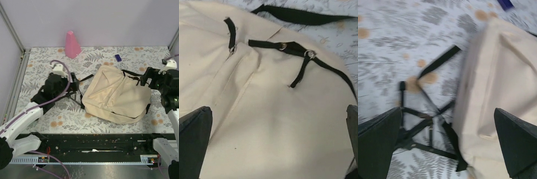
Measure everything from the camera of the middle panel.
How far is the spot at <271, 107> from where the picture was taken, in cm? around 30.8 centimetres
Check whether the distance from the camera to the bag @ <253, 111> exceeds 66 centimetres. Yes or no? no
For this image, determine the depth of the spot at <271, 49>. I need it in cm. around 33.7 centimetres
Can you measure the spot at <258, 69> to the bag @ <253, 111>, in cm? around 5.8 centimetres
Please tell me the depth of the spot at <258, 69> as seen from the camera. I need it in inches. around 12.9 inches
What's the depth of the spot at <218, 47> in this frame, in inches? around 13.1 inches
